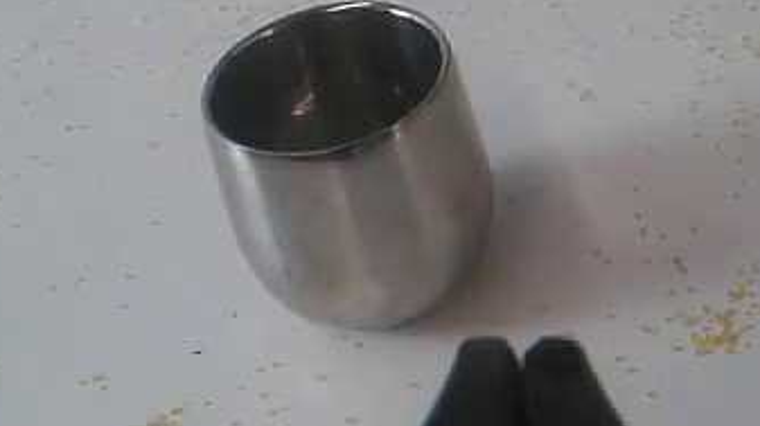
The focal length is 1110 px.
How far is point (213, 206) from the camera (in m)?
0.372
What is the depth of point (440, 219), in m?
0.293
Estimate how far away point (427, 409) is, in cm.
29.7
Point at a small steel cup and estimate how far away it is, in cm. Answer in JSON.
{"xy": [350, 156], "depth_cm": 26.8}
